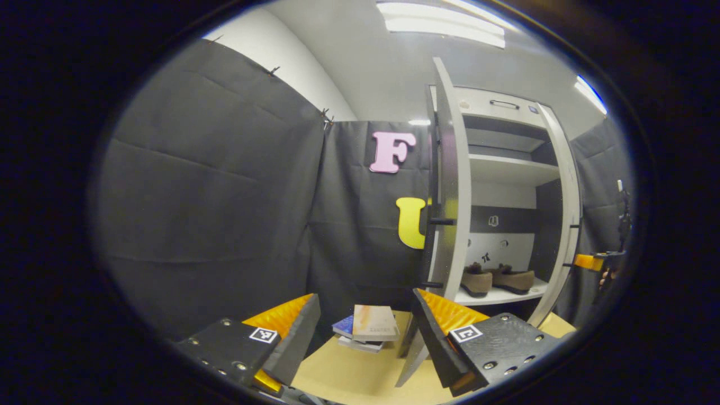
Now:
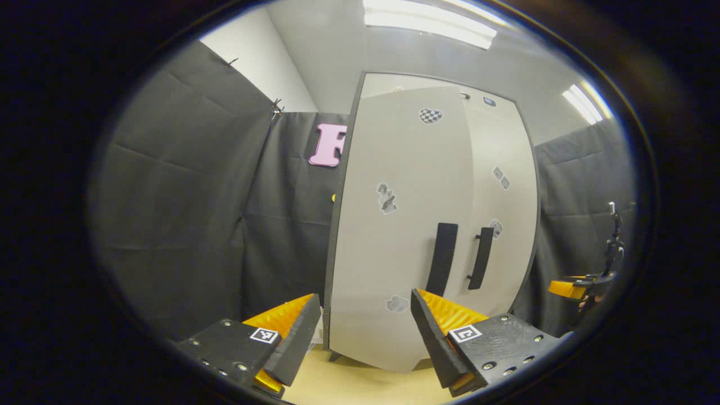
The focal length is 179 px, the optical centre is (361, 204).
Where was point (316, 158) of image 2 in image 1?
[377, 166]
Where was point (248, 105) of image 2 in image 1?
[300, 116]
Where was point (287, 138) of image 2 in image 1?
[343, 146]
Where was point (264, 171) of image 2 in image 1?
[326, 180]
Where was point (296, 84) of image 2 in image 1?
[334, 93]
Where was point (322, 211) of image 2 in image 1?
[386, 216]
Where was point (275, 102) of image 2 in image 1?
[324, 112]
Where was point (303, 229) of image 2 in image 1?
[370, 233]
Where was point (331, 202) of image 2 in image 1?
[396, 207]
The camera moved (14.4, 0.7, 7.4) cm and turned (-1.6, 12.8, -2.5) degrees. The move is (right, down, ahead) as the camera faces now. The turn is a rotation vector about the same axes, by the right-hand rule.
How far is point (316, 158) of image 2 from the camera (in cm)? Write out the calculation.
Same point in image 1: (377, 166)
Lens distortion: too large to triangulate
Estimated depth ≈ 108.5 cm
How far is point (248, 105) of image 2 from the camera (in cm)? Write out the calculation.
Same point in image 1: (300, 116)
Lens distortion: too large to triangulate
Estimated depth ≈ 83.9 cm
